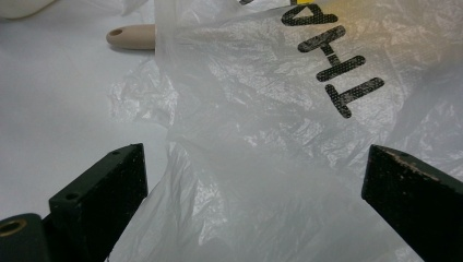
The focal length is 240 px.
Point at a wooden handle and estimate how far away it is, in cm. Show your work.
Pixel: (132, 36)
Opposite edges: (106, 37), (154, 37)
Size in pixels = 154 - 106 = 48 px
Physical size ≈ 4.4 cm
Depth = focal length · physical size / size in pixels = 240 · 4.4 / 48 = 22.0 cm
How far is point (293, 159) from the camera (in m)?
0.15
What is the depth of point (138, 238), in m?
0.13
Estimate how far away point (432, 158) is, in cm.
14.4
